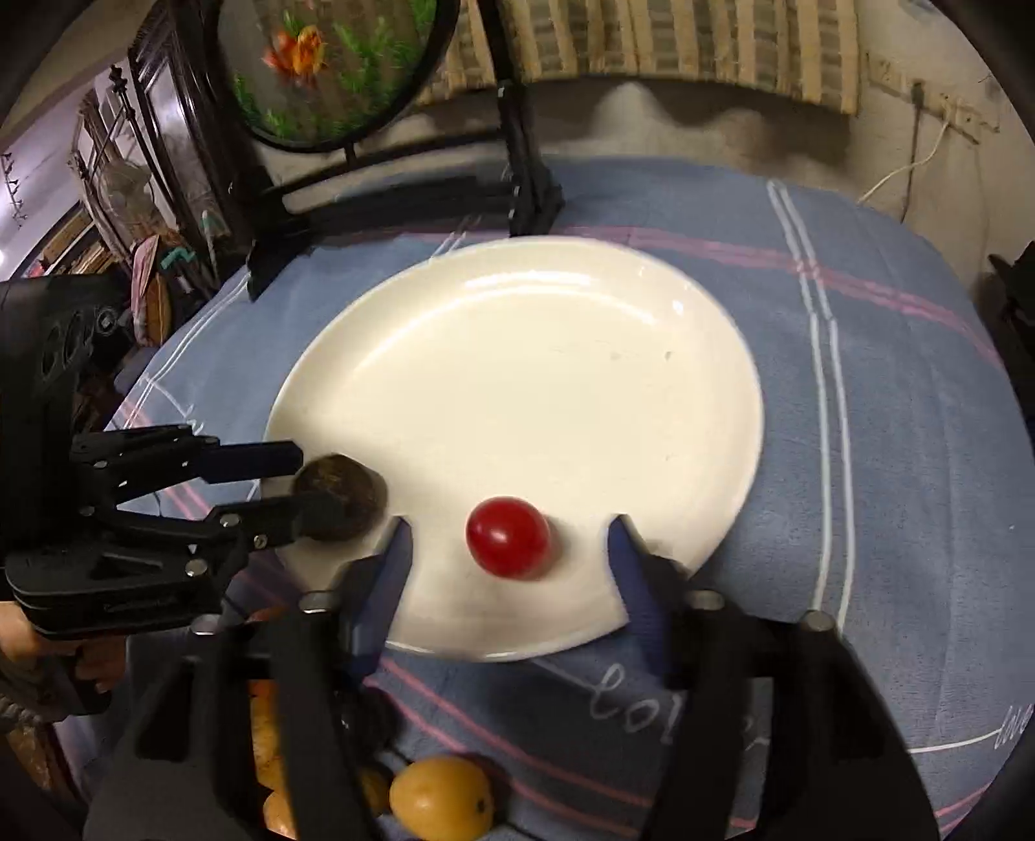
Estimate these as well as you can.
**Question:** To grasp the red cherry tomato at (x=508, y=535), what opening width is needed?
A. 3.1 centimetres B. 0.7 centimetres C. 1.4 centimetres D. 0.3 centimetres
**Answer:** A

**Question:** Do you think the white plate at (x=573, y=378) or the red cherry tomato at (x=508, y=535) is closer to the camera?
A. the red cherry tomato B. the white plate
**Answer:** A

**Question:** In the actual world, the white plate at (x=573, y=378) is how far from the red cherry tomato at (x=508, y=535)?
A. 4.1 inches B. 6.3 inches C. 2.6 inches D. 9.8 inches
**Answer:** A

